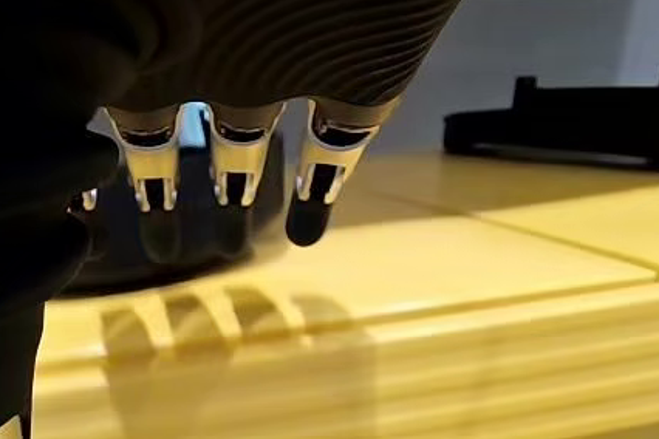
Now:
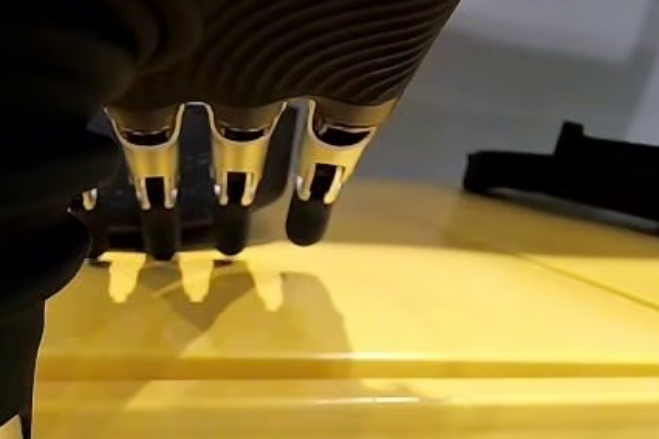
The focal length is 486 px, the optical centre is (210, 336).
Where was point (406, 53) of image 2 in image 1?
on the gripper
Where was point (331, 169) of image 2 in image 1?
on the gripper
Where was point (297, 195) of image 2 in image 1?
on the gripper
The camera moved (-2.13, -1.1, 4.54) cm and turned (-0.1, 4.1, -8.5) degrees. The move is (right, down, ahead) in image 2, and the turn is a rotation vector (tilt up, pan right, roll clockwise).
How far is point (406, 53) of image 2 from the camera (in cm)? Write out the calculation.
Same point in image 1: it moves with the camera, so can't triangulate
Depth ≈ 8.8 cm
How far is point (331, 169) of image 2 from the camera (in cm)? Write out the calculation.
Same point in image 1: it moves with the camera, so can't triangulate
Depth ≈ 14.0 cm
